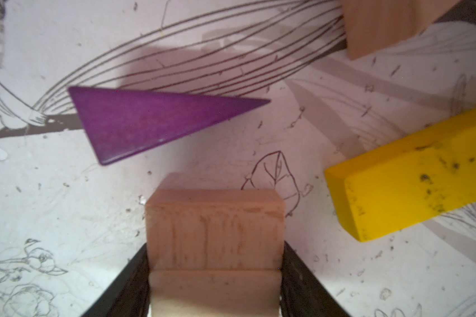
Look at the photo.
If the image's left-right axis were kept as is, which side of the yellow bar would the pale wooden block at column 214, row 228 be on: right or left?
left

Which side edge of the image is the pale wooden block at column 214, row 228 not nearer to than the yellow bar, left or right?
right

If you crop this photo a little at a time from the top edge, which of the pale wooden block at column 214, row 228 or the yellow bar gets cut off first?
the yellow bar

